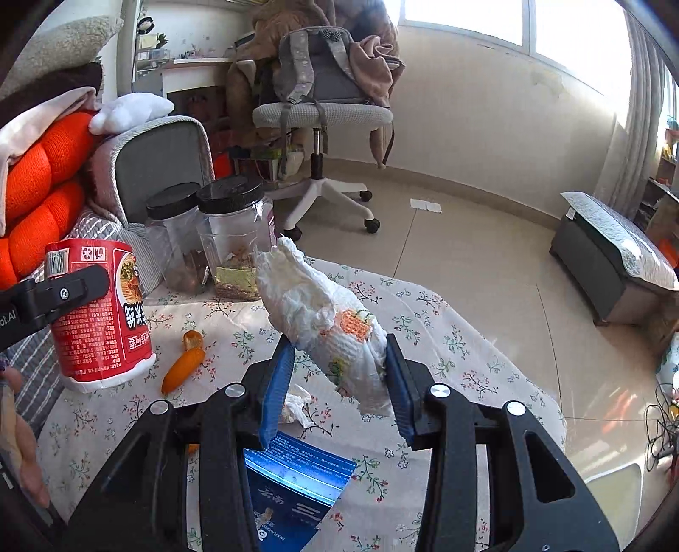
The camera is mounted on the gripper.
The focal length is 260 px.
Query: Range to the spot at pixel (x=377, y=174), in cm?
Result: roughly 158.5 cm
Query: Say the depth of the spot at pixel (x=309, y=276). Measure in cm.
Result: roughly 11.4 cm
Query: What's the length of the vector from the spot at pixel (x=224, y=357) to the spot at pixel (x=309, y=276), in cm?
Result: roughly 24.1 cm
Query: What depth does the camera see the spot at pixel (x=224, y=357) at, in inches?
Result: roughly 11.5 in
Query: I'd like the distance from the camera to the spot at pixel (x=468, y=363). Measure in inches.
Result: roughly 12.3 in
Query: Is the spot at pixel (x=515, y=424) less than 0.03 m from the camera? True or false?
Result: false
